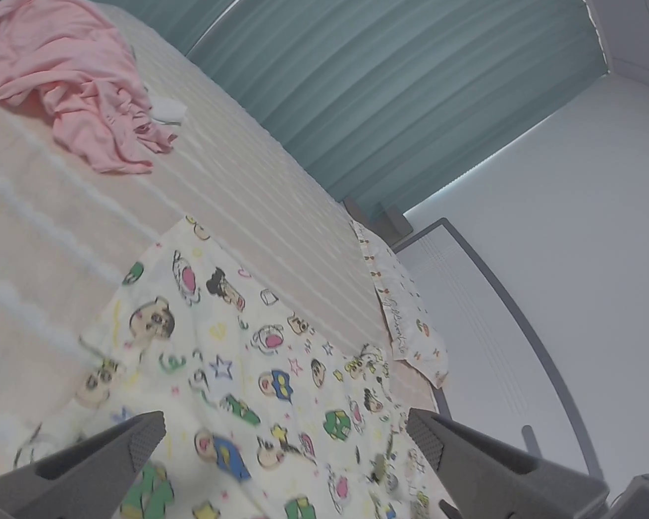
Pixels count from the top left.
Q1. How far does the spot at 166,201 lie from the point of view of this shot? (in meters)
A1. About 0.309 m.

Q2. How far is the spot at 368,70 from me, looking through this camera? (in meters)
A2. About 1.248 m.

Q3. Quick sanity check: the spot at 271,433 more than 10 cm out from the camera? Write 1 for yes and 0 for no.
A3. 1

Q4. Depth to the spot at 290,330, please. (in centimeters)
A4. About 36.8 cm.

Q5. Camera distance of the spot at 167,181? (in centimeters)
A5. About 33.5 cm.

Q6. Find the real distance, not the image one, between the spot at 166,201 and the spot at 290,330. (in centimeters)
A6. About 25.7 cm.

